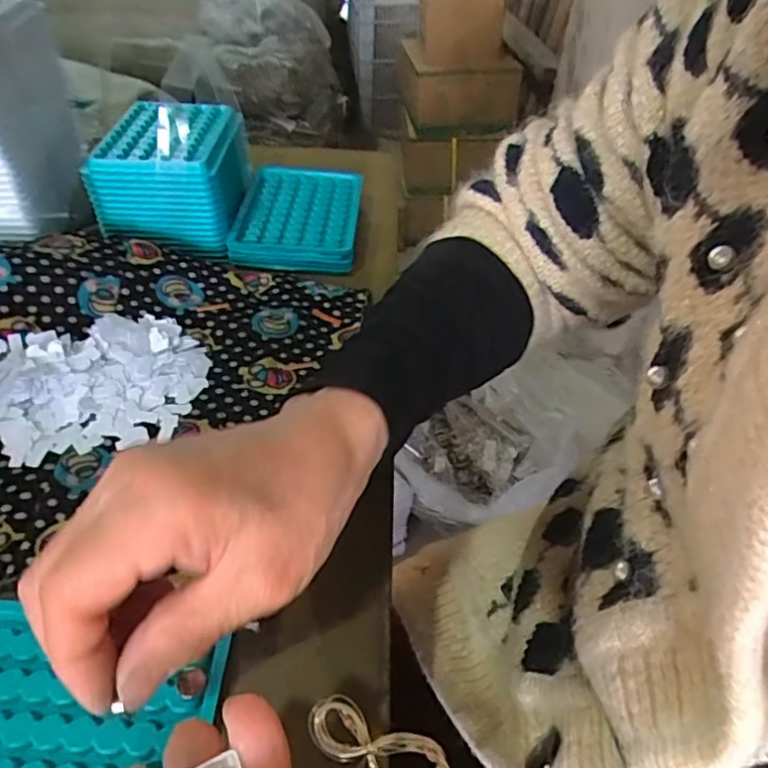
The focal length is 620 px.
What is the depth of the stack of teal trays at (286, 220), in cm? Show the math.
Edge pixels: (231, 227), (357, 226)
Real span: about 10.5 cm
Span in the image = sqrt((357 - 231)^2 + (227 - 226)^2) = 126 px
Depth = focal length * real span / span in the image = 620 * 10.5 / 126 = 51.7 cm
